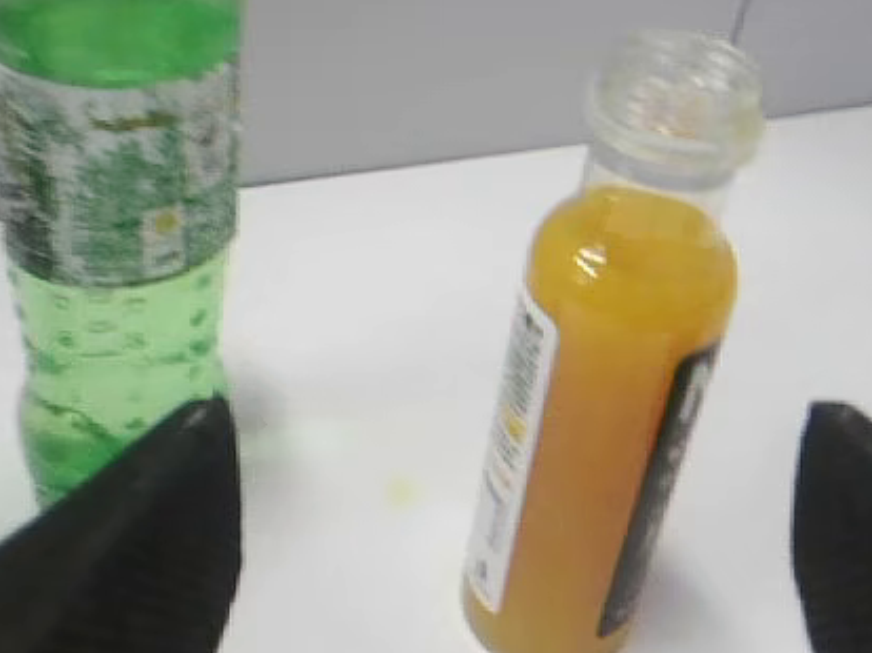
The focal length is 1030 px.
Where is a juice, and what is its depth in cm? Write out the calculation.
Position in the image: (603, 443)
Opposite edges: (513, 332), (713, 374)
Apparent span = √((713 - 513)² + (374 - 332)²) = 204 px
True span ≈ 4.9 cm
Depth = focal length · true span / apparent span = 1030 · 4.9 / 204 = 24.7 cm
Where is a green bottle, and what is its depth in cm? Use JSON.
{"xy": [116, 148], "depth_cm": 25.6}
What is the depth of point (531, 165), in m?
0.561
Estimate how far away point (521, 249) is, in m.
0.489
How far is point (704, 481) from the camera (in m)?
0.372
